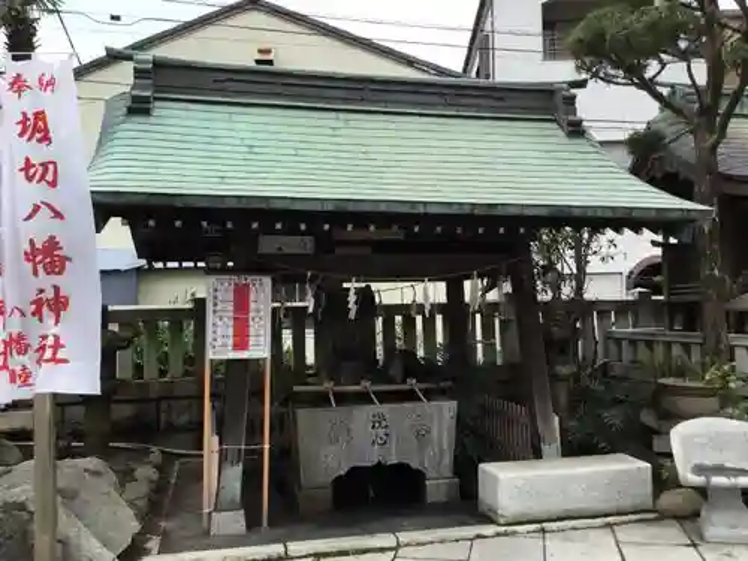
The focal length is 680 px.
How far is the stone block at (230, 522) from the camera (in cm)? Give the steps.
Edges: (210, 522), (246, 522)
Physical size ≈ 32.2 cm
Size in pixels = 246 - 210 = 36 px
Depth = focal length · physical size / size in pixels = 680 · 32.2 / 36 = 608.2 cm
